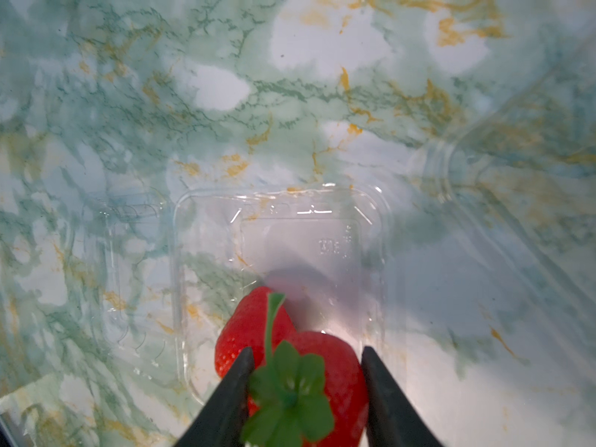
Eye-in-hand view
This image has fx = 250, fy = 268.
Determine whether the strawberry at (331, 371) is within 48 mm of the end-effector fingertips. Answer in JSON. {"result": true}
